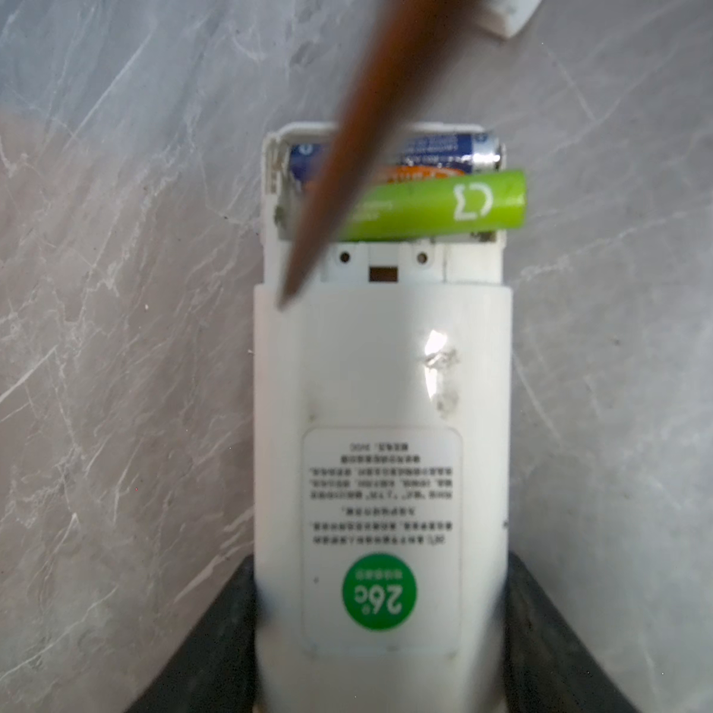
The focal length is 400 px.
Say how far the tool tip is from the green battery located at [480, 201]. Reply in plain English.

The green battery located at [480, 201] lies roughly 8.2 cm from the fingertips.

